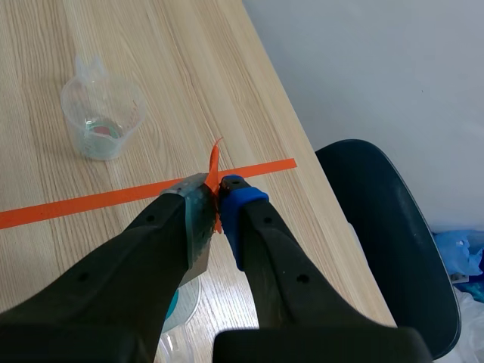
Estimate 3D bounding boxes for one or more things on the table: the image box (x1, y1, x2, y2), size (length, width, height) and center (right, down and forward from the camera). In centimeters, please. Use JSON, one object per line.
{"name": "clear plastic cup", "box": [60, 56, 146, 160], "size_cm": [17.8, 9.5, 8.9], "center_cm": [-18.7, -11.6, 40.2]}

